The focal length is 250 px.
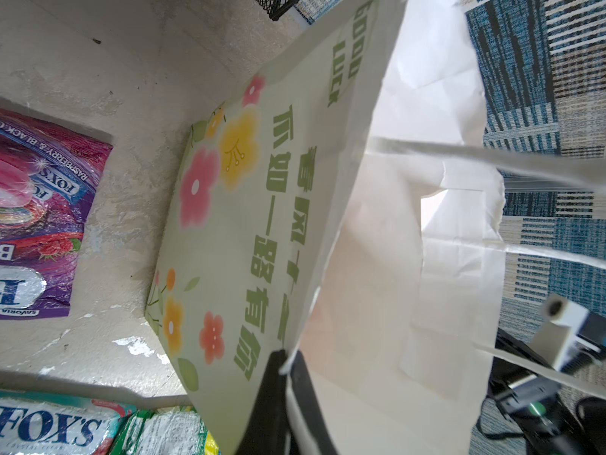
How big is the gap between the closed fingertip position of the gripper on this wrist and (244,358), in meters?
0.024

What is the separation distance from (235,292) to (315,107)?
3.40 inches

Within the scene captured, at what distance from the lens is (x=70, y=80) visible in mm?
209

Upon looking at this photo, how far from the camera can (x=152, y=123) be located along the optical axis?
25.7 cm

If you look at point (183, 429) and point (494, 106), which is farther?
point (494, 106)

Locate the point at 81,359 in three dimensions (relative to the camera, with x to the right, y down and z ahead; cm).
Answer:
(-21.3, 11.8, 23.2)

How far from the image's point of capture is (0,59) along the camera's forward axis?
180mm

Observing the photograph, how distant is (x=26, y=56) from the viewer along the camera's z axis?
189mm

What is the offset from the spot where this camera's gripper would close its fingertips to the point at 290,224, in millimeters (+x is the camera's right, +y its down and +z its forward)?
(2, -49, 5)

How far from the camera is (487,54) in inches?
16.81

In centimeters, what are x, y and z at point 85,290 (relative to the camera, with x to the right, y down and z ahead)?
(-20.8, 5.6, 22.9)

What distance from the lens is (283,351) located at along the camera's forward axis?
85 mm

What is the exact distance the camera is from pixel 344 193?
0.261 ft

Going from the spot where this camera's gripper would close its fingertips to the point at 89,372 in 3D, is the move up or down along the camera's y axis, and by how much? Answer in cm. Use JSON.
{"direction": "down", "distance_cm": 8.4}

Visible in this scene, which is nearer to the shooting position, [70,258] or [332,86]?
[332,86]

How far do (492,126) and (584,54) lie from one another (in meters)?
0.194

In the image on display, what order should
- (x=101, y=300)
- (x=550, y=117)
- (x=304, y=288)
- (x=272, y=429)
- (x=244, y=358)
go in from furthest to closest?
(x=550, y=117)
(x=101, y=300)
(x=244, y=358)
(x=304, y=288)
(x=272, y=429)

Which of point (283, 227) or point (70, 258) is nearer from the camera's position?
point (283, 227)

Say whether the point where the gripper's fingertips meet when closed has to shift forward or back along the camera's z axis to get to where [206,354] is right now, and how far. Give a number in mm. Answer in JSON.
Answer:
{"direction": "forward", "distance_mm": 39}

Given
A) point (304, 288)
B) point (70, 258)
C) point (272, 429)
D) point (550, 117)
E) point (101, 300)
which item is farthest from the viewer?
point (550, 117)

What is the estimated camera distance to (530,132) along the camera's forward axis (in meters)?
0.581

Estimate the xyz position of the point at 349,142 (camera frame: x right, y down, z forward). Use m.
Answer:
(0.015, -0.026, 0.082)

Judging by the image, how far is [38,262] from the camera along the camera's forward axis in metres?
0.190

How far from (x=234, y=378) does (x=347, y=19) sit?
5.80 inches

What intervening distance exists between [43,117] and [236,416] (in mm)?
269

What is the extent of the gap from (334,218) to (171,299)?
170mm

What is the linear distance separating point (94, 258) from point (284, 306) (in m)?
0.239
